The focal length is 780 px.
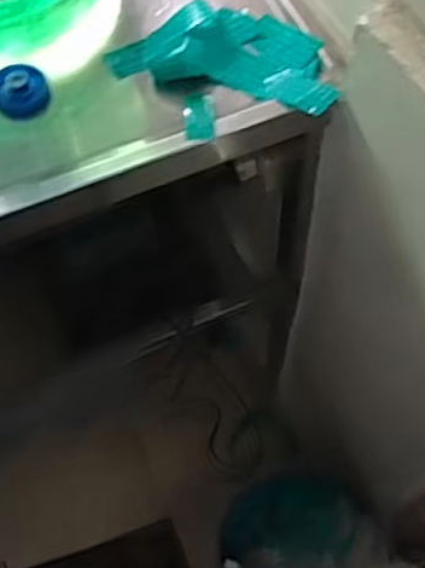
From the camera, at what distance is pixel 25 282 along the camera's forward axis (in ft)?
4.117

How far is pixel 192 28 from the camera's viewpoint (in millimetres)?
788

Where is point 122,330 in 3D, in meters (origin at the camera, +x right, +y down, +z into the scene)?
(-0.154, 0.079, 1.350)

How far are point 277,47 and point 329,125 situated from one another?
0.094 m

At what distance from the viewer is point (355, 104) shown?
28.22 inches

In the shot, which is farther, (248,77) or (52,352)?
(52,352)

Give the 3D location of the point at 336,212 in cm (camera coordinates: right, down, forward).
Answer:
(14.3, -8.3, 88.7)

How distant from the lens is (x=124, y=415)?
140.0cm

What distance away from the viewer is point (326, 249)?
960mm

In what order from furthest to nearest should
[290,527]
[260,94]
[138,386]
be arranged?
[138,386], [290,527], [260,94]

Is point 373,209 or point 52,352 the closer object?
point 373,209

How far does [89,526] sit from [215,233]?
0.571 meters

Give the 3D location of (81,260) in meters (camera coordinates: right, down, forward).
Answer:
(-0.215, -0.040, 1.291)

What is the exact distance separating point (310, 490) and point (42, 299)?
0.522 m

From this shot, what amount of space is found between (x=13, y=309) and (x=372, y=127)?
2.438 ft

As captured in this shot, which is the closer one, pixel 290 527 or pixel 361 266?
pixel 361 266

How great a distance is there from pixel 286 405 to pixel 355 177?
0.653 m

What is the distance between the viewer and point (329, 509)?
1098 mm

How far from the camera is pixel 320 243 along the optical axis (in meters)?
0.967

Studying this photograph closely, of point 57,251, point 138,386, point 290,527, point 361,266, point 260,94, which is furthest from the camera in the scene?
point 138,386

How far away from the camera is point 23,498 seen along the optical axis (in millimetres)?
1341

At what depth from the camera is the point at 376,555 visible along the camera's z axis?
3.609ft

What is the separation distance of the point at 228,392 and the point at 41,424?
326 millimetres
